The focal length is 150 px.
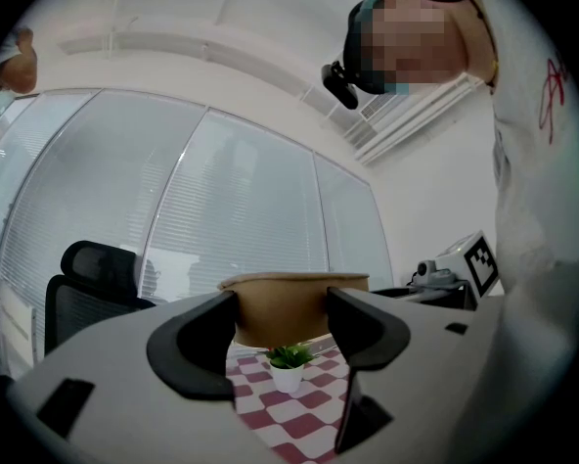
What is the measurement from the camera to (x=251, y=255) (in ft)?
2.426

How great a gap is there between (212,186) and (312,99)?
1.941m

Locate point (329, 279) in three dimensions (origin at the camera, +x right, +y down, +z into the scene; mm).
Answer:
(28, 34, 103)

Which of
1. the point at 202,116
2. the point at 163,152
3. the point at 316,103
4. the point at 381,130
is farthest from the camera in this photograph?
the point at 316,103

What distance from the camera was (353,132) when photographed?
1891 millimetres

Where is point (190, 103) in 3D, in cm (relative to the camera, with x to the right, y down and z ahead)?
(-74.6, -97.9, 75.0)

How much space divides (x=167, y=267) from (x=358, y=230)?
1.427m

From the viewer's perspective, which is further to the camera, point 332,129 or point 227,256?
point 332,129

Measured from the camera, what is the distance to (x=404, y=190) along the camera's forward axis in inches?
62.73

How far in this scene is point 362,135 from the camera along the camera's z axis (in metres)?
1.883

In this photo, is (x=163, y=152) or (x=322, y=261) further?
(x=322, y=261)

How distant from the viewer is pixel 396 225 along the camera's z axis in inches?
64.33

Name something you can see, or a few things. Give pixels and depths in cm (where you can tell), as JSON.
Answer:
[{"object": "table", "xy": [308, 427]}, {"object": "container", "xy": [282, 313], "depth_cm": 8.4}]

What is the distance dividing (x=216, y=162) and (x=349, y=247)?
1153 mm

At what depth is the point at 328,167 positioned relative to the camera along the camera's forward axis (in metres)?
1.377

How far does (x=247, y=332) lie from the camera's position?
8.5 cm

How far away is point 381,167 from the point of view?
1.859 meters

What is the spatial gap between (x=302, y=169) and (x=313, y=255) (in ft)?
2.298
